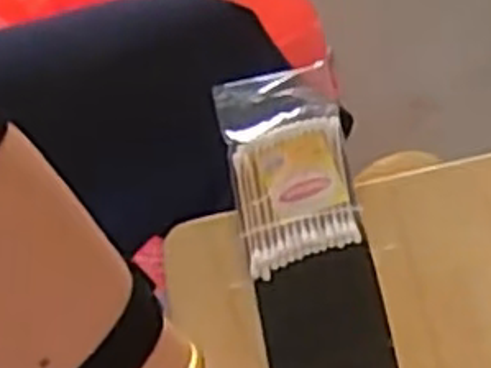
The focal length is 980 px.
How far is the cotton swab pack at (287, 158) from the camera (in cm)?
53.6
